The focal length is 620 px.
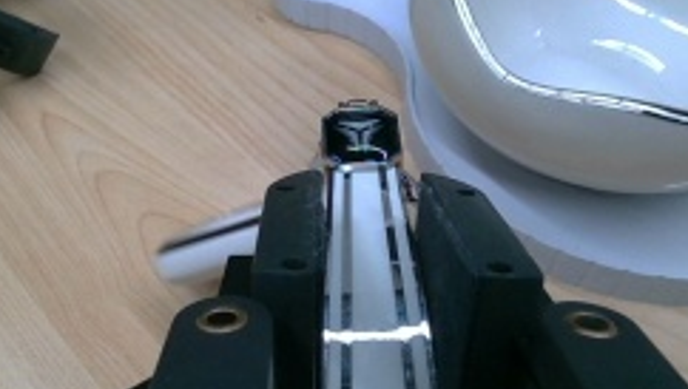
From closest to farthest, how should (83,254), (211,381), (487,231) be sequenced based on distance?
(211,381)
(487,231)
(83,254)

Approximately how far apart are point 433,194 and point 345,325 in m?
0.025

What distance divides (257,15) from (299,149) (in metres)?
0.092

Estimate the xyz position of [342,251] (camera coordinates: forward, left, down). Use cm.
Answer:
(9.7, 0.0, 0.9)

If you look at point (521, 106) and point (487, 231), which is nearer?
point (487, 231)

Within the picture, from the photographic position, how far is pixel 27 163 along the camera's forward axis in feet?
0.781

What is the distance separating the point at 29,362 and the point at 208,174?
0.089 metres

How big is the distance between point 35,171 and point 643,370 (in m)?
0.230

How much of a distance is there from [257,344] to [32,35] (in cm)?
23.6

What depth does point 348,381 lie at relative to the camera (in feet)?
0.257

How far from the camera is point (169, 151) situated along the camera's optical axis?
0.242 meters

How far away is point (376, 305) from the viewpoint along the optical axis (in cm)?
8.8

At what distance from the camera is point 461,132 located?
0.754ft

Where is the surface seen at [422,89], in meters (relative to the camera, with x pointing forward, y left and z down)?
(0.243, -0.030, -0.041)

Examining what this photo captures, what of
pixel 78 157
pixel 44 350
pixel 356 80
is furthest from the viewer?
pixel 356 80

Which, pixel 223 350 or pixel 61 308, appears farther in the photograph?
pixel 61 308

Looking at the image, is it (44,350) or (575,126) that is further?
(44,350)

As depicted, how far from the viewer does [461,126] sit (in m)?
0.231

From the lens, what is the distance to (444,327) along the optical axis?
0.086m

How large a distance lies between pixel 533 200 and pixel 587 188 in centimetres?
2.0

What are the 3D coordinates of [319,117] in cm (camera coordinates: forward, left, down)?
(25.4, 1.0, -3.1)

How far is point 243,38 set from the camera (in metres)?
0.287

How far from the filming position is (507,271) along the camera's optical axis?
0.077 meters
